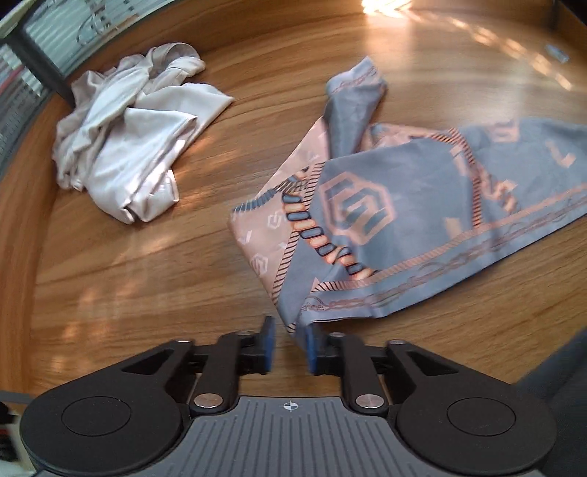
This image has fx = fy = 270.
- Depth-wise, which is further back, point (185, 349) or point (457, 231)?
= point (457, 231)
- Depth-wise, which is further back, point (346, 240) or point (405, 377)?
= point (346, 240)
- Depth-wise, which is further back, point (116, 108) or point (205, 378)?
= point (116, 108)
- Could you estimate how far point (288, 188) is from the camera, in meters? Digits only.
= 0.193
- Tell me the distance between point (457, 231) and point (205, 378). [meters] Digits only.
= 0.191
